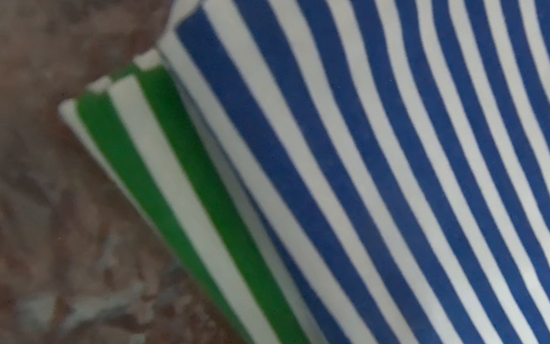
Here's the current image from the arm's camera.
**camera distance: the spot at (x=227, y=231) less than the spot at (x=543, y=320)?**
Yes

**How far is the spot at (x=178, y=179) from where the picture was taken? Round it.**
9 centimeters

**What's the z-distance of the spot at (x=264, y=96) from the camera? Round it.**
9 centimeters

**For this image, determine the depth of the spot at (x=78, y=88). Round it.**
9 centimeters

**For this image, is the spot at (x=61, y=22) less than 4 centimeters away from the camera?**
No

